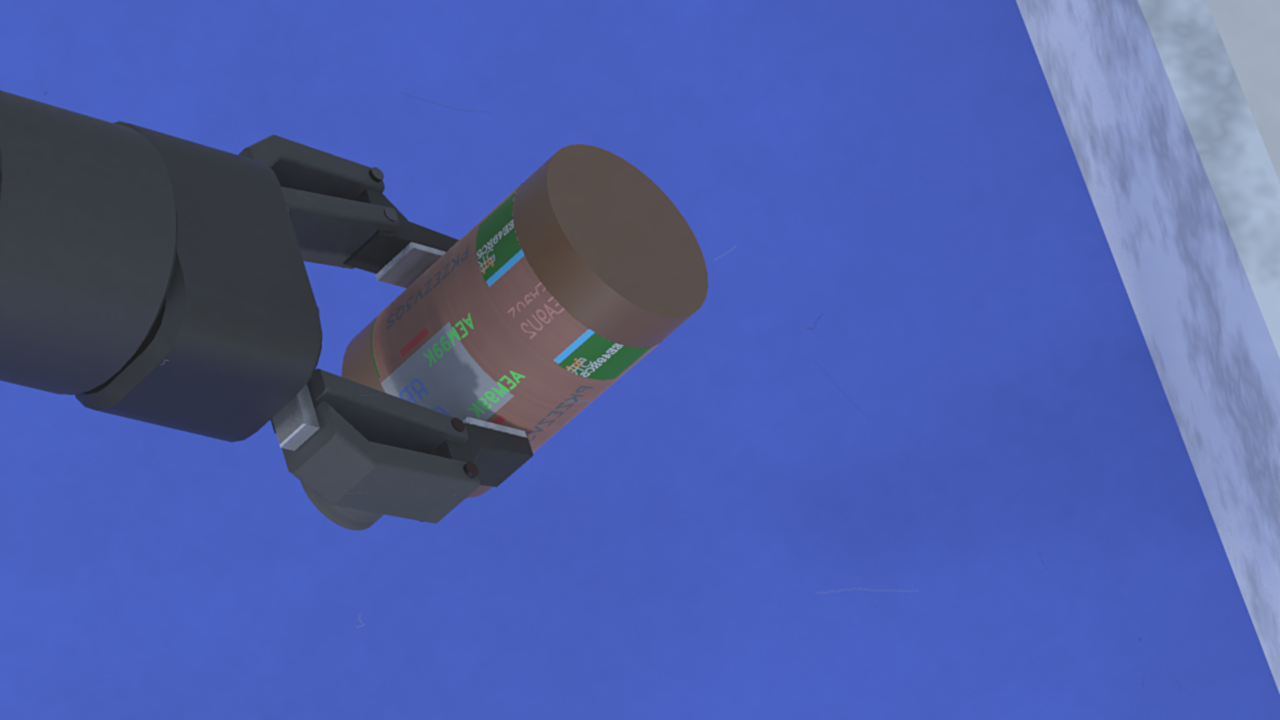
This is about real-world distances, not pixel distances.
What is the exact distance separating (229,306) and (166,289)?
0.82 inches

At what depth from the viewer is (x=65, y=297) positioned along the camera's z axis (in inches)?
43.48

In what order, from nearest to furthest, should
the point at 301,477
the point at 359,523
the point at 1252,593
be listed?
1. the point at 301,477
2. the point at 359,523
3. the point at 1252,593

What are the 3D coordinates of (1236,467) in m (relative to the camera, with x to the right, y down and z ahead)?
(0.185, 0.033, 1.338)

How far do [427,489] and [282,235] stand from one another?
81mm

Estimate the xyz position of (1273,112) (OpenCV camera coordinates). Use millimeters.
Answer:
(363, -142, 2473)

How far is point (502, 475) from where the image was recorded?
48.26 inches

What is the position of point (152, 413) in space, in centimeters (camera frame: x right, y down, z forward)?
(-13.0, 1.4, 114.9)

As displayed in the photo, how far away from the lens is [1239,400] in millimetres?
1315

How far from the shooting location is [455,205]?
56.45 inches

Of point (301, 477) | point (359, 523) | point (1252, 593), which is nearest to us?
point (301, 477)

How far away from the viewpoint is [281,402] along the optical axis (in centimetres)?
116.2

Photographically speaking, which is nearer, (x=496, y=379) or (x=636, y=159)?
(x=496, y=379)

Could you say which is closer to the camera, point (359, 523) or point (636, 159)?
point (359, 523)

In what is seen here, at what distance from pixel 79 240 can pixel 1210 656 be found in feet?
1.414

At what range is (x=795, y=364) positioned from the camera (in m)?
1.407

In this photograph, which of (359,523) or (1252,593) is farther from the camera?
(1252,593)

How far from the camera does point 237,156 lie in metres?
1.183

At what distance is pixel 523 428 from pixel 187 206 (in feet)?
0.430

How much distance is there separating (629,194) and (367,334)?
3.44 inches

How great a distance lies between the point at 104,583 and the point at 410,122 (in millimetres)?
193

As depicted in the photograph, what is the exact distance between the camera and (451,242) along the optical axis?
1.258 metres

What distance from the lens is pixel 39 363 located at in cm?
111.8
